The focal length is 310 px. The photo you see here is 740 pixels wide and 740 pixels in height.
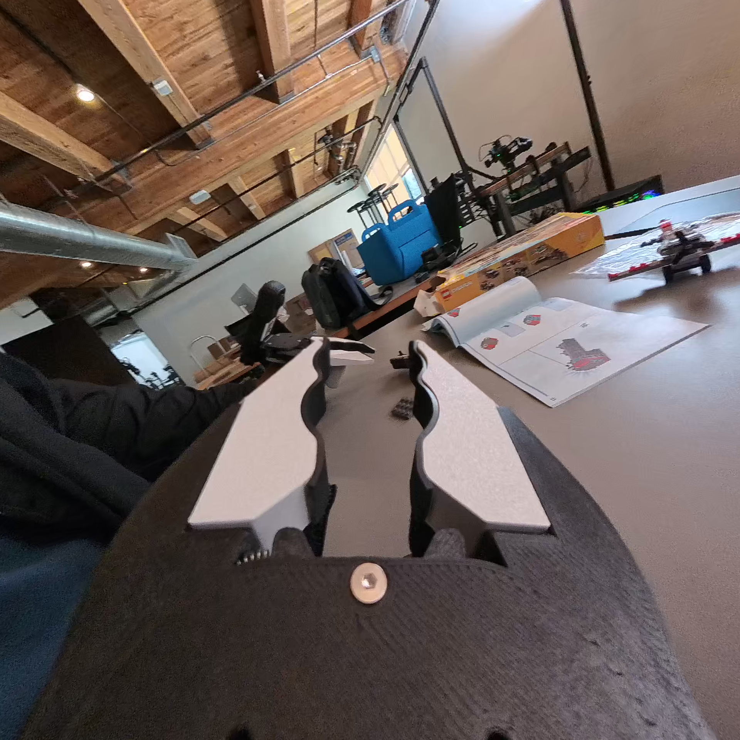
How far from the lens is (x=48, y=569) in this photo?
8.16 inches

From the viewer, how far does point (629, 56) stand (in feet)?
6.957

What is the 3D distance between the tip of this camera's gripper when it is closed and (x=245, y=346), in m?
0.342

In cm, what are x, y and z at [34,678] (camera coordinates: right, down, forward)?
(-18.1, 16.7, 16.8)

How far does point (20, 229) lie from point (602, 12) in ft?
15.369

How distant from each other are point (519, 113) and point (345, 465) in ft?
13.282

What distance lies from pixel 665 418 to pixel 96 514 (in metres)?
0.416

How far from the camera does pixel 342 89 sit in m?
4.136

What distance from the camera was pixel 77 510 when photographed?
0.249 m

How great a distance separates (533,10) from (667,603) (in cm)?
397.6

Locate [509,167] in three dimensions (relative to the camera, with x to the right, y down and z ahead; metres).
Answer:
(1.159, -1.682, 2.583)

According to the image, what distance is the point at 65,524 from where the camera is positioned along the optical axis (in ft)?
0.782

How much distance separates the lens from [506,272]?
1.735ft

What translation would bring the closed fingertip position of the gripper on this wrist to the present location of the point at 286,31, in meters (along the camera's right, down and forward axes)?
(-0.800, -3.238, 2.830)

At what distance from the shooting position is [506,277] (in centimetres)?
53.3

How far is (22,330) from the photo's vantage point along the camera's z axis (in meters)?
4.801

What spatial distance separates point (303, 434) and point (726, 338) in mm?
288

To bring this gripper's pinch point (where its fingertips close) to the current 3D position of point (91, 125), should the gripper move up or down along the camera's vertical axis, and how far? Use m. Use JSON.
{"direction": "up", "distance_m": 2.490}

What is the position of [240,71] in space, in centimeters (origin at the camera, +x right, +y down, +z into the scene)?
(-147.4, -340.4, 354.0)

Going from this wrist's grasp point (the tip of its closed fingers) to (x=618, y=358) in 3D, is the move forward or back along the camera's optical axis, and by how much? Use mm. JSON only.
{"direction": "forward", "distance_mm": 87}

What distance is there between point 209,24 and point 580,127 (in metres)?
3.465

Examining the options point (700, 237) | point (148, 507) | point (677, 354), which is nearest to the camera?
point (148, 507)

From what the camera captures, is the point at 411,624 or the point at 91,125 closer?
the point at 411,624

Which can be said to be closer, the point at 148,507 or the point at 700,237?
the point at 148,507

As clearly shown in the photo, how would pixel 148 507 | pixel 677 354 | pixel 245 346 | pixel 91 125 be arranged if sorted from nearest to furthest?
pixel 148 507
pixel 677 354
pixel 245 346
pixel 91 125

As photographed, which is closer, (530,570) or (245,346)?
(530,570)

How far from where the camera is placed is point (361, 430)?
35.2cm
